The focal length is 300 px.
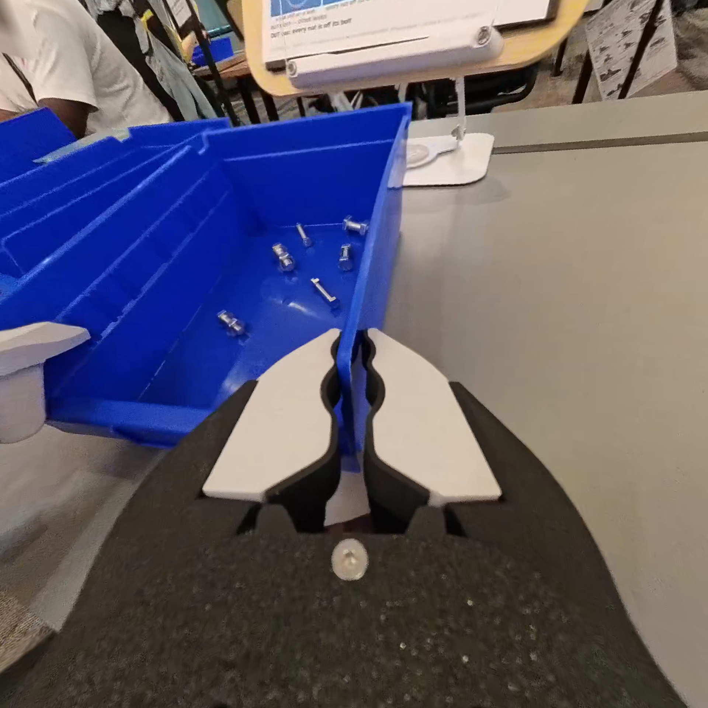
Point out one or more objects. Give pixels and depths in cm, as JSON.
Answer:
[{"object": "sign stand", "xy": [452, 160], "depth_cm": 41.0}, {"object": "tabletop", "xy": [555, 306], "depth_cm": 22.6}]

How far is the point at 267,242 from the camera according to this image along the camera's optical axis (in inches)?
13.81

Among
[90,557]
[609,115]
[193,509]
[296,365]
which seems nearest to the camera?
[193,509]

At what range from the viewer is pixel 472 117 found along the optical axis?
513mm

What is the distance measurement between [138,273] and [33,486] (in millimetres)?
167

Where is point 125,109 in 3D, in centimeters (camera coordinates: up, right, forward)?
(83.4, -78.0, 101.5)

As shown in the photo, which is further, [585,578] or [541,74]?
[541,74]

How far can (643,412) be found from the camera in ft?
0.550

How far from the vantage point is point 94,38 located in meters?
0.897

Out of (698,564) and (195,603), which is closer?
(195,603)

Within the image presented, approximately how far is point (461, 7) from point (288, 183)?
21.2 centimetres

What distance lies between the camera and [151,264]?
0.248 m

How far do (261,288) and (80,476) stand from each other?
0.201 m

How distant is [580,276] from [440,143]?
1.106ft

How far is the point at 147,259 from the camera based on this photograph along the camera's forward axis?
9.55 inches

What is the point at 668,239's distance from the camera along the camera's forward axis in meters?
0.248

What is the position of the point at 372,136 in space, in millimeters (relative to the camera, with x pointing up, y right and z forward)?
(203, 17, 278)

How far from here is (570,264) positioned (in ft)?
0.822
